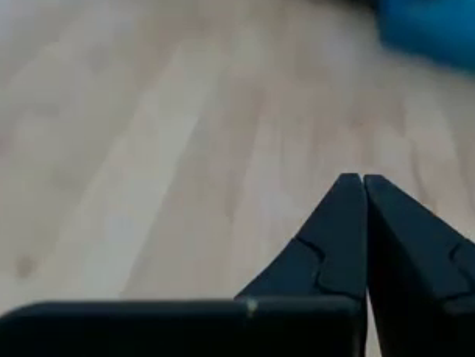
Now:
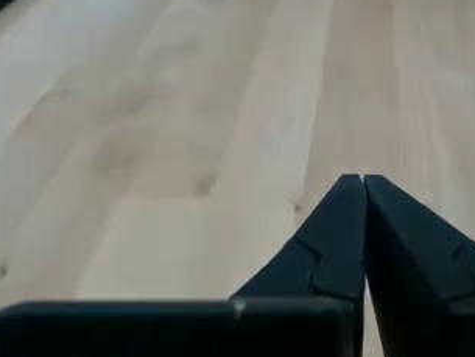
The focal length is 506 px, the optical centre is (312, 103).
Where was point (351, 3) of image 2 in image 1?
[222, 107]
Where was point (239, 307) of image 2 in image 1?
on the gripper
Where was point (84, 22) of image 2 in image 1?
out of view
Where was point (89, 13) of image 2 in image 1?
out of view
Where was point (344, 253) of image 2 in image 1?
on the gripper
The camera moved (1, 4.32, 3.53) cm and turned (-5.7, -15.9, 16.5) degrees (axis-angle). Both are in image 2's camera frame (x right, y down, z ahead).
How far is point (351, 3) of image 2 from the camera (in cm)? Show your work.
Match in image 1: (222, 107)
Lens distortion: small
Corrected for the turn = (222, 107) rotated by (5.7, 15.9, -16.5) degrees = (359, 62)
Shift in y = 62 - 3 = 59 px
Pixels from centre = 62 - 103 = -41 px
Depth = (focal length * move down - pixels from centre * move ahead) / shift = (506 * 4.32 - (-41) * 3.53) / 59 = (2185.92 - (-144.73)) / 59 = 2330.65 / 59 = 39.5 cm
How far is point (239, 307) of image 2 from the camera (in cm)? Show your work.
Match in image 1: it moves with the camera, so can't triangulate
Depth ~ 3.6 cm
